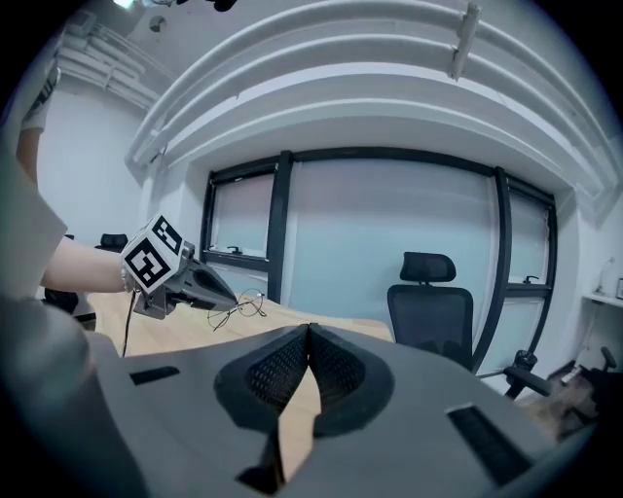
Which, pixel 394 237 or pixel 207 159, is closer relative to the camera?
pixel 394 237

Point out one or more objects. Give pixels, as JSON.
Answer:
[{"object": "glasses", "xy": [240, 309]}]

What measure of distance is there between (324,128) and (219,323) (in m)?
1.11

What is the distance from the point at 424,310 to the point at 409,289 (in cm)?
12.8

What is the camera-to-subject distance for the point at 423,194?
77.8 cm

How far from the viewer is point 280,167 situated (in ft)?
3.24

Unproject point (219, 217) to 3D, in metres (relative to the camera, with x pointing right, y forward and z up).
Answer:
(-0.898, 1.287, 0.340)

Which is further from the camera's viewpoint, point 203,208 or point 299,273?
point 203,208

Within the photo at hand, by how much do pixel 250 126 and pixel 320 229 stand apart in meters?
0.88

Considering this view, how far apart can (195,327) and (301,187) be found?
3.382 ft

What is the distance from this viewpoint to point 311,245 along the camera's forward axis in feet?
3.37

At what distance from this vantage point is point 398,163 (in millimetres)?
817

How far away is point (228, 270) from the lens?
1.25 metres

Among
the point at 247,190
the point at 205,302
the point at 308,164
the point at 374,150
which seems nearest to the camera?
the point at 205,302

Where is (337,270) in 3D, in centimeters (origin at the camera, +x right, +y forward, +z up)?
(17.5, 97.4, -12.7)

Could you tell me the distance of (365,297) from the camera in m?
0.92

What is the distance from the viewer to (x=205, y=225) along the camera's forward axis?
127.0 cm

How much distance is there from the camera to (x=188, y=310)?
49.9 centimetres
